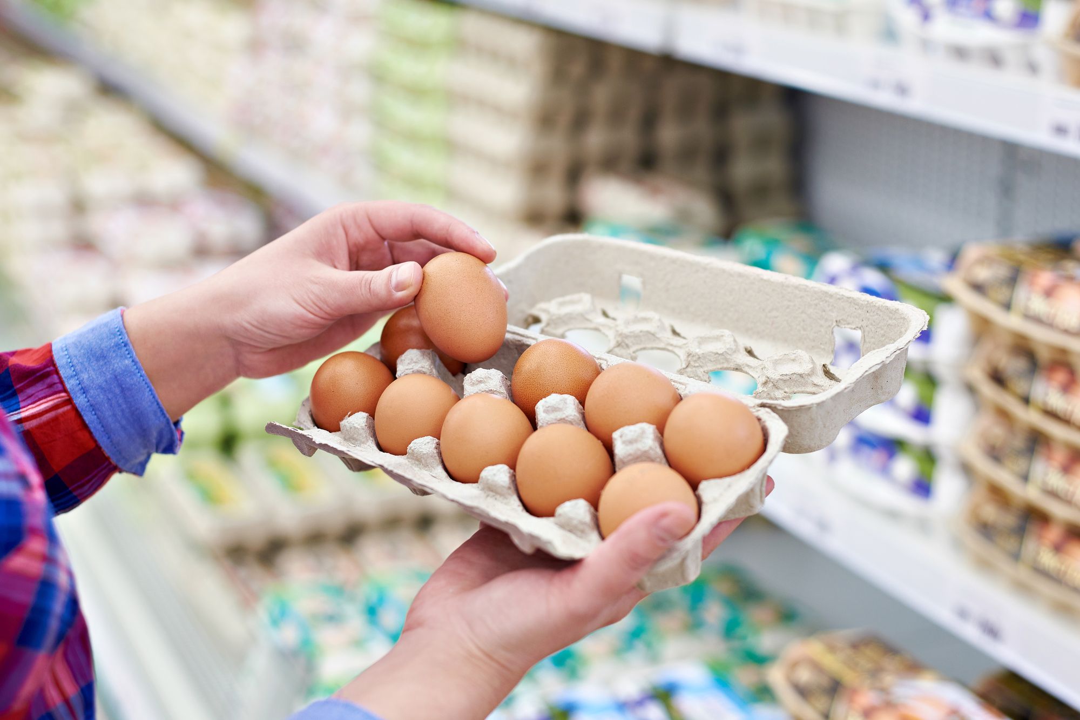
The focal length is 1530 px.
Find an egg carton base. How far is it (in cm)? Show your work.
Location: (504, 489)
Edges: (271, 424), (755, 510)
Apparent size = sqrt((755 - 271)**2 + (510 - 424)**2) = 492 px
Actual size ~ 21.0 cm
Depth = focal length * actual size / apparent size = 1530 * 21.0 / 492 = 65.3 cm
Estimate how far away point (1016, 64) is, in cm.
80.3
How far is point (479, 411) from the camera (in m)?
0.681
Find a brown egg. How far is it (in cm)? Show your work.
Location: (462, 307)
Edges: (441, 254), (481, 361)
Apparent size = sqrt((481 - 441)**2 + (361 - 254)**2) = 114 px
Actual size ~ 5.5 cm
Depth = focal length * actual size / apparent size = 1530 * 5.5 / 114 = 73.8 cm
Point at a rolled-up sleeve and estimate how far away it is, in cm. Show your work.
Location: (115, 394)
Edges: (79, 329), (148, 461)
Apparent size = sqrt((148 - 79)**2 + (461 - 329)**2) = 149 px
Actual size ~ 7.7 cm
Depth = focal length * actual size / apparent size = 1530 * 7.7 / 149 = 79.1 cm
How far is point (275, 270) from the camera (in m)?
0.778
